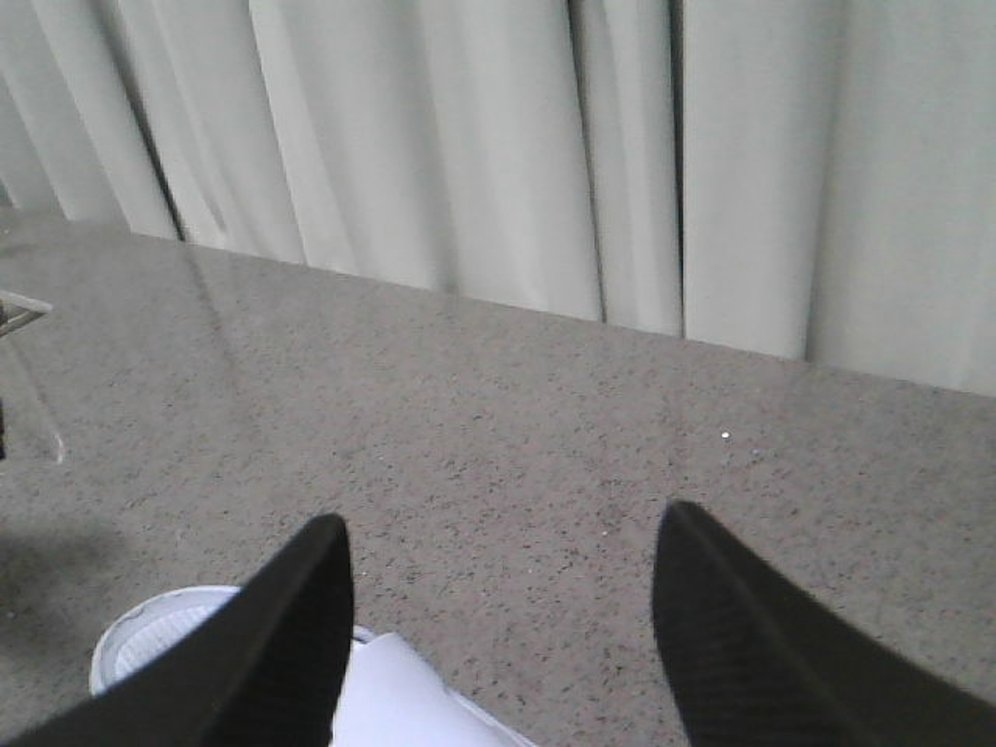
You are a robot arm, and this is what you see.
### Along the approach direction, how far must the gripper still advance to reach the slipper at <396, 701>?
Roughly 4.8 inches ahead of the tips.

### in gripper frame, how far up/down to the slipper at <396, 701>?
Go 5.7 inches down.

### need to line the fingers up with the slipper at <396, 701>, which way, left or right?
The answer is left.

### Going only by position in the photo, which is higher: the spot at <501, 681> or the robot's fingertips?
The robot's fingertips are higher in the photo.

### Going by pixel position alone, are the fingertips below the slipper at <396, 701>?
No.

